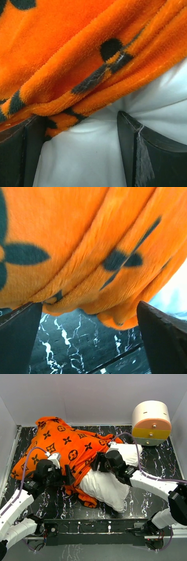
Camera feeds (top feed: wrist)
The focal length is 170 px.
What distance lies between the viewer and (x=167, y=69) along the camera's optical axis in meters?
0.108

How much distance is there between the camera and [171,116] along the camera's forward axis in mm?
113

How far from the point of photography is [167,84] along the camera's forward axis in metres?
0.108

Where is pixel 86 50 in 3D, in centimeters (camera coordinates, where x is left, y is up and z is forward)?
(0.5, 2.8, 10.8)

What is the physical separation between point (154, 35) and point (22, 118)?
0.108 meters

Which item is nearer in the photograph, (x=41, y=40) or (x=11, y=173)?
(x=11, y=173)

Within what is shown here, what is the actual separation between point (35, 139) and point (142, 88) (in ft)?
0.267

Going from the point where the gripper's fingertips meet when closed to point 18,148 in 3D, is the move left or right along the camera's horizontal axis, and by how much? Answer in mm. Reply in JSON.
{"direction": "left", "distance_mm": 28}

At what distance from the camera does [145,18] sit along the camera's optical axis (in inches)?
4.03

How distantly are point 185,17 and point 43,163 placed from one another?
0.141 meters

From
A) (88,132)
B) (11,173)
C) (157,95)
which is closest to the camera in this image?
(11,173)

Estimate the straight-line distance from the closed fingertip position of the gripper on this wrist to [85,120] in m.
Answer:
0.014

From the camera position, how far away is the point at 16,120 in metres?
0.127

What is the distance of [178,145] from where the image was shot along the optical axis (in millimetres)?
73

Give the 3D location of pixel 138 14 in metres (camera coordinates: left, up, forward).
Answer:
(-0.026, 0.047, 0.101)

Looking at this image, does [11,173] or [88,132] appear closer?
[11,173]

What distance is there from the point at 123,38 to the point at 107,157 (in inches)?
3.40

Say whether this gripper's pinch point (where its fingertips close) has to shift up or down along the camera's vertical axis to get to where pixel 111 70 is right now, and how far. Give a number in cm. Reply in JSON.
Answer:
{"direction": "up", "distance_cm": 3.3}

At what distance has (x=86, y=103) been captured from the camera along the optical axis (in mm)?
119

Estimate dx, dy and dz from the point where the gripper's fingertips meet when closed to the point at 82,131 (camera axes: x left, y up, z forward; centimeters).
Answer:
(-0.3, -1.1, -1.5)

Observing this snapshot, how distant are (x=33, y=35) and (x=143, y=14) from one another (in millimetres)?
78

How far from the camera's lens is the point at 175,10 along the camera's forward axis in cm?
9.4

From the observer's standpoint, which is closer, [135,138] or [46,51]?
[135,138]

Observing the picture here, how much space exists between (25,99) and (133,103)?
0.251 ft

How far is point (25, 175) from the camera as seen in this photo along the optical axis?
0.096 meters

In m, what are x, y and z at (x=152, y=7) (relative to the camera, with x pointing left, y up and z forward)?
(-0.034, 0.050, 0.099)

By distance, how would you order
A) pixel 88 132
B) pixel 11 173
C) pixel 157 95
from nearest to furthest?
pixel 11 173
pixel 157 95
pixel 88 132
